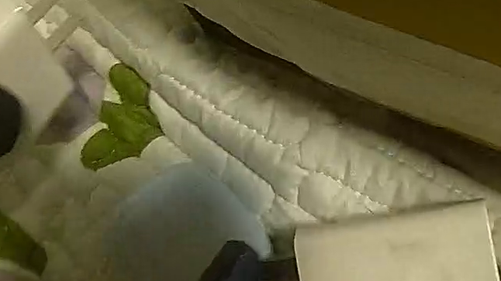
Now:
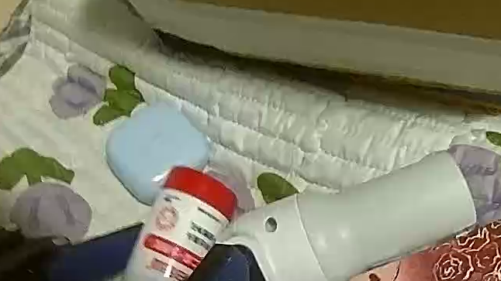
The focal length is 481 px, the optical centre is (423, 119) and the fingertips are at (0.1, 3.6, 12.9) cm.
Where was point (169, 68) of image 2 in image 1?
[210, 89]
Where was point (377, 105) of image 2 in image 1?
out of view
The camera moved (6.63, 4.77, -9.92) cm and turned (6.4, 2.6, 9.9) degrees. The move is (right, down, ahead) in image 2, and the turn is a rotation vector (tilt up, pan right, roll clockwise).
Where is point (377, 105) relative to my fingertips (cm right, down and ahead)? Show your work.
In image 1: out of view, so can't triangulate
Estimated depth: about 22.7 cm
Right of the camera = (x - centre x) * depth / focal length = (377 - 423) * 22.7 / 481 = -2.2 cm
Down from the camera = (y - centre y) * depth / focal length = (105 - 119) * 22.7 / 481 = -0.7 cm
Offset = (right, down, depth) - fingertips = (-2.2, -0.7, 22.7) - (0.1, 3.6, 12.9) = (-2.3, -4.3, 9.8) cm
Is that point where the fingertips would close? no
